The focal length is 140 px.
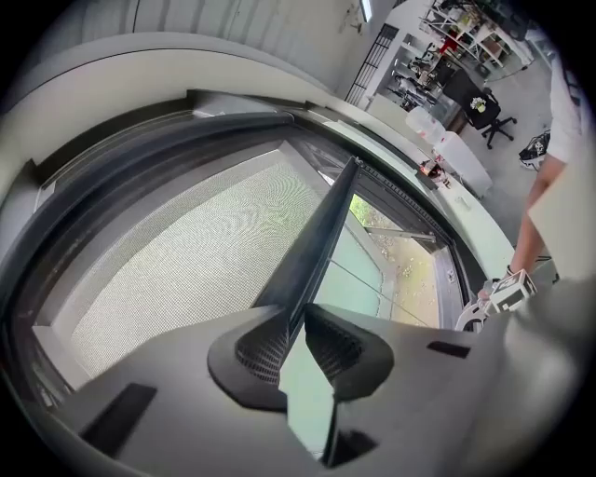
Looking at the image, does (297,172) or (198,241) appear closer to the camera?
(198,241)

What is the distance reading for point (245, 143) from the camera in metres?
0.303

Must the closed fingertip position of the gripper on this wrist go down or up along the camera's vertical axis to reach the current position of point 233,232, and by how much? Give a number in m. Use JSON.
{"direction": "up", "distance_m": 0.062}

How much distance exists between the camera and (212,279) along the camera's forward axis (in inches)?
9.21

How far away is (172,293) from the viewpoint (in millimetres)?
183

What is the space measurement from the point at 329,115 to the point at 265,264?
2169mm

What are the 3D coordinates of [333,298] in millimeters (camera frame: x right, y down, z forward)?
(110, 183, 386)

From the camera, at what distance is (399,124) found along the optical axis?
1.717m

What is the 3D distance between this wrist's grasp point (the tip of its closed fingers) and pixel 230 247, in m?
0.222

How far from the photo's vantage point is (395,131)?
1849mm

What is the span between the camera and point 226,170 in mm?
327

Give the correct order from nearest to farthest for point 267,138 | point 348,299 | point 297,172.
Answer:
point 267,138 → point 348,299 → point 297,172

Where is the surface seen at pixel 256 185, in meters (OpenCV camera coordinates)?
(-0.112, -0.142, 0.371)

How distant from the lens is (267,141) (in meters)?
0.374

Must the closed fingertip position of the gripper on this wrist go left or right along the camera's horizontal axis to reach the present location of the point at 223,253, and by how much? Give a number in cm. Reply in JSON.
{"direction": "left", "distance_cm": 15.5}

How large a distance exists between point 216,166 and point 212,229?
151 millimetres

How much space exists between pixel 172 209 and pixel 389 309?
0.772 meters

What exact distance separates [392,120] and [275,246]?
9.899 ft

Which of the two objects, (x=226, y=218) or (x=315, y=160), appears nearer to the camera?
(x=226, y=218)

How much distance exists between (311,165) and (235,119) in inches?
11.88

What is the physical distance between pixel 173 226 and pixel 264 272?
209 millimetres

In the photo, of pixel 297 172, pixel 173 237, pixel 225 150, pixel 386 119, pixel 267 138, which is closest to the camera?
pixel 173 237

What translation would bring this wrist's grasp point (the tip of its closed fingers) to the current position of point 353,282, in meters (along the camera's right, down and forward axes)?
(0.194, 0.111, 0.355)

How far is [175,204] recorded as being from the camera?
230 mm

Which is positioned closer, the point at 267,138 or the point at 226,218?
the point at 226,218

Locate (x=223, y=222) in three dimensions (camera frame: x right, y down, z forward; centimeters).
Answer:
(-15.9, -3.1, 28.4)

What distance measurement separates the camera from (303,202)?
45.9 centimetres
